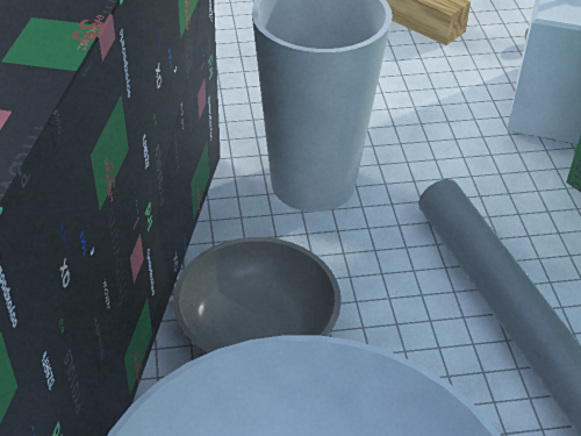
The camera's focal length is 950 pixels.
<question>Is the bowl at 255,293 nearer the camera than point 28,238 is? Reply YES or NO.</question>
<answer>NO</answer>
<question>Is the block at 424,6 at a shallower depth than the cup at 318,84? Reply YES or NO.</question>
<answer>NO</answer>
<question>Which is nearer to us in this shot, point 463,286 or point 103,56?</question>
<answer>Point 103,56</answer>
